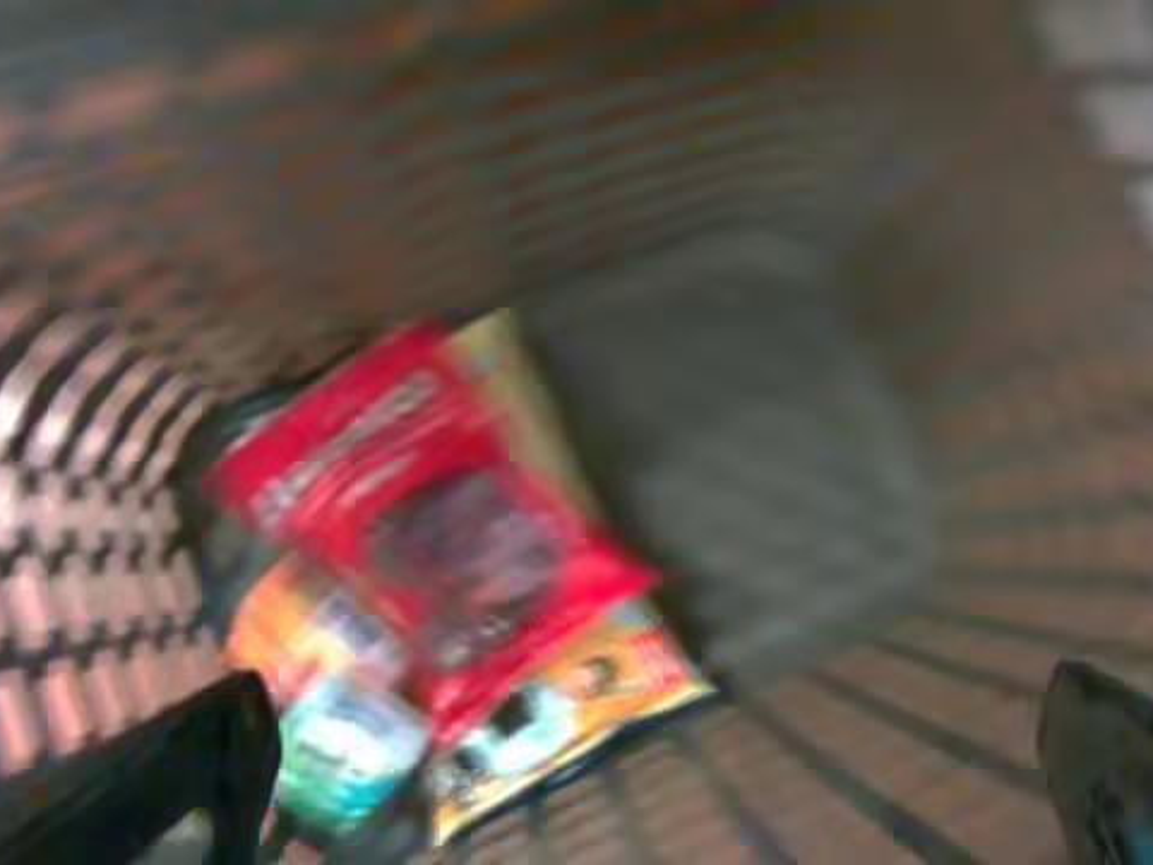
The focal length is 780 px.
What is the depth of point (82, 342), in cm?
27.5
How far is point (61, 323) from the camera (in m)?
0.262
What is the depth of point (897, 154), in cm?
34.6
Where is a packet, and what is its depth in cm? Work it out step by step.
Position in the image: (378, 479)
Endpoints: (310, 391), (540, 656)
Size in the image = √((540 − 310)² + (656 − 391)²) = 351 px
True size ≈ 15.3 cm
Depth = focal length × true size / size in the image = 780 × 15.3 / 351 = 34.0 cm
